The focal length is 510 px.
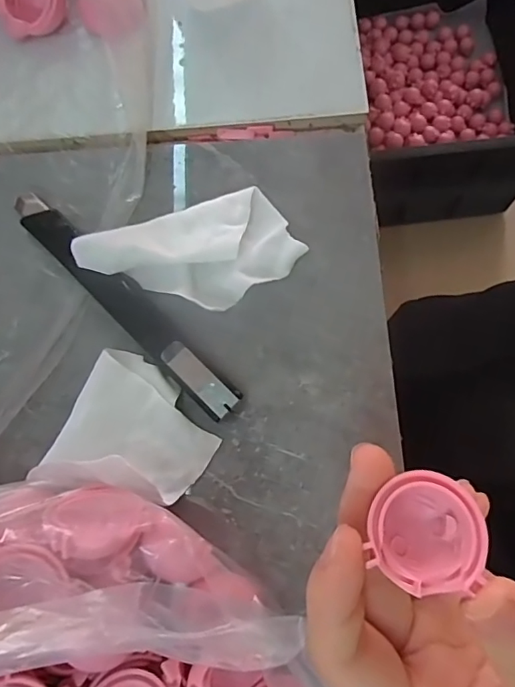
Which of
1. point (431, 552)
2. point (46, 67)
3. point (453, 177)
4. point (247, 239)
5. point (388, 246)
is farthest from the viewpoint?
point (388, 246)

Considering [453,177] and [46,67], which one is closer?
[46,67]

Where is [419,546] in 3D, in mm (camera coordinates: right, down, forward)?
(43, 54, 135)

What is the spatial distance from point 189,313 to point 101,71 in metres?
0.130

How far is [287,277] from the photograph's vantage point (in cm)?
21.5

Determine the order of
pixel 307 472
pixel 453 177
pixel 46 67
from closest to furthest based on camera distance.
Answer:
1. pixel 307 472
2. pixel 46 67
3. pixel 453 177

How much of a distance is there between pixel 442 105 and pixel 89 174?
2.889 ft

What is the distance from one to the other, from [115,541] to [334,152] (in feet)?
0.592

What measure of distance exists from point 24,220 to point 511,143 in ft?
2.744

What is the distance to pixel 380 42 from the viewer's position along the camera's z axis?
3.221 feet

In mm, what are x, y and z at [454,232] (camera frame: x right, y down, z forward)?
(405, -228, 1042)

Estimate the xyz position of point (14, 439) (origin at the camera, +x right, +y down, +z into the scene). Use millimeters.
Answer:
(-97, 38, 207)

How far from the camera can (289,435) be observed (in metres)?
0.202

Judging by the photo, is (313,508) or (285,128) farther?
(285,128)

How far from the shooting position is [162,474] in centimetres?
19.7

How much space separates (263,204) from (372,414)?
0.332 feet

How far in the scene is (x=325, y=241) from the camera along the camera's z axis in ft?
0.721

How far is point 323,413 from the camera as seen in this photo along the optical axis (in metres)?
0.203

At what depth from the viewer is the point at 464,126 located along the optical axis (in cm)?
93.9

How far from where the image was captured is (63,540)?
0.492 feet

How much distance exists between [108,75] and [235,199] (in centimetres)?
9.2

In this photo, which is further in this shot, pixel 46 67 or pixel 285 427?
pixel 46 67

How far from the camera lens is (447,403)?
1.259 ft
